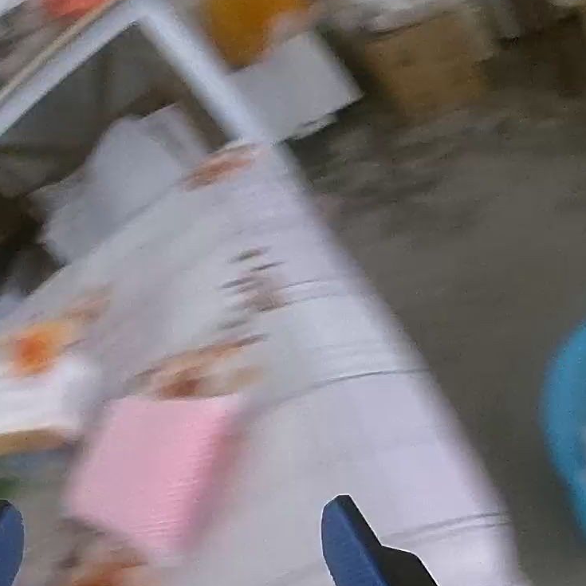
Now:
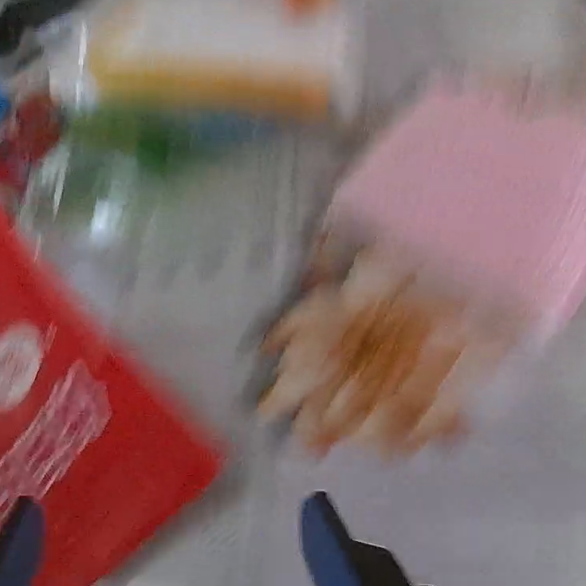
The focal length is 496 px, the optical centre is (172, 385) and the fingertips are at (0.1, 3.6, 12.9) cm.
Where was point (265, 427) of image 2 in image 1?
out of view
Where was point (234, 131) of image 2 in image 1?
[23, 464]
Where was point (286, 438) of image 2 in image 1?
out of view
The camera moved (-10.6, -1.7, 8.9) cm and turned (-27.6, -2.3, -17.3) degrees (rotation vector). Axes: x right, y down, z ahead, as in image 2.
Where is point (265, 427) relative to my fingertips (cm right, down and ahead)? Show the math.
In image 1: out of view, so can't triangulate
Estimated depth ~ 16.7 cm
Right of the camera = (x - centre x) * depth / focal length = (265 - 172) * 16.7 / 496 = 3.1 cm
Down from the camera = (y - centre y) * depth / focal length = (427 - 385) * 16.7 / 496 = 1.4 cm
Offset = (right, down, depth) - fingertips = (3.1, 1.4, 16.7) - (0.1, 3.6, 12.9) = (3.0, -2.2, 3.8) cm
Between the fingers? no
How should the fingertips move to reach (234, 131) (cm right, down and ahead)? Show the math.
In image 1: (23, 464)
Lens distortion: too large to triangulate
Estimated depth ~ 22.8 cm
Right of the camera ~ 3.2 cm
Down from the camera ~ -12.9 cm
Offset = (right, down, depth) - fingertips = (3.2, -12.9, 22.8) - (0.1, 3.6, 12.9) = (3.1, -16.5, 9.9) cm
Between the fingers? no
